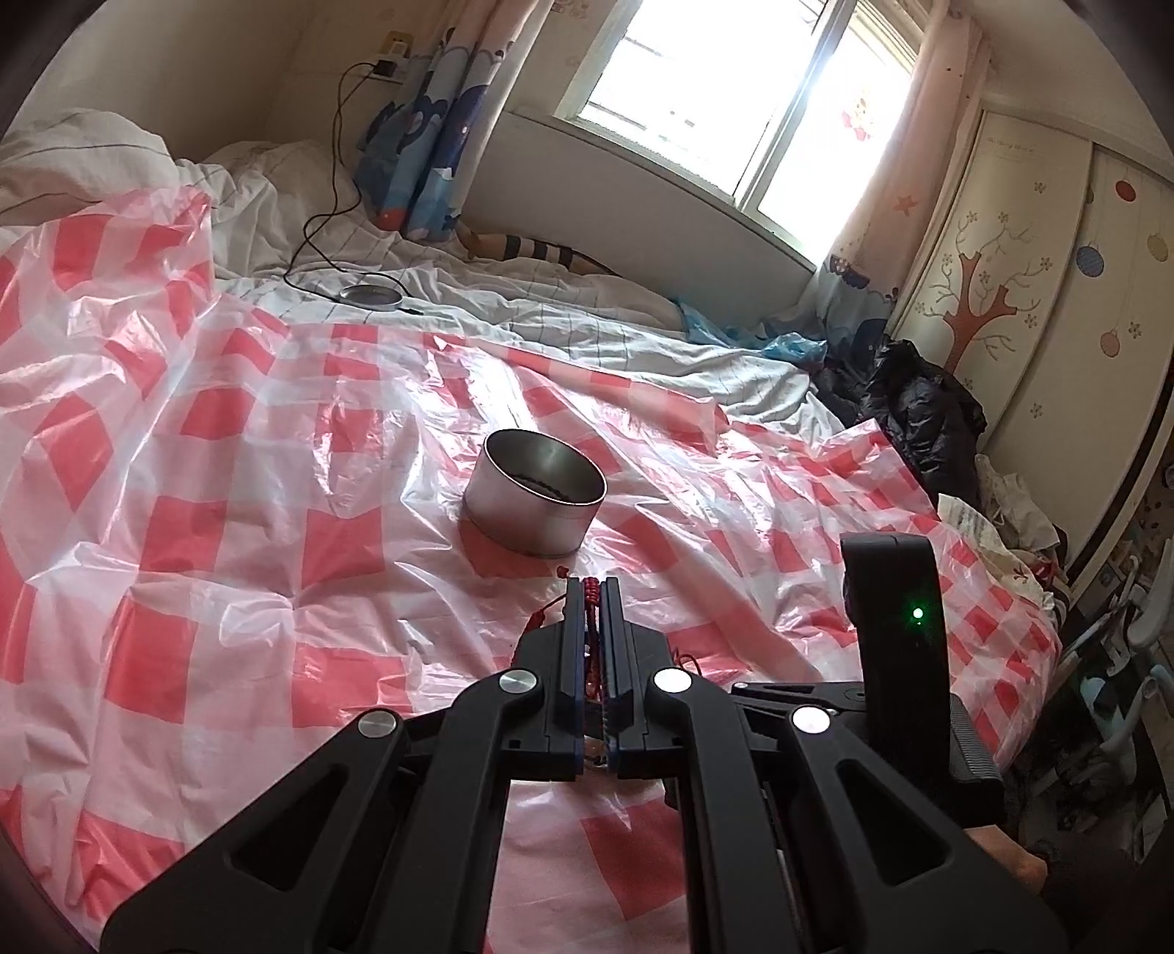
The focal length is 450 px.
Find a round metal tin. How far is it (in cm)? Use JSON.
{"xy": [535, 500], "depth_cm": 29.1}
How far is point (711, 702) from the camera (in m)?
0.066
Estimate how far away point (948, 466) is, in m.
0.776
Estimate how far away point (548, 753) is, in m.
0.061
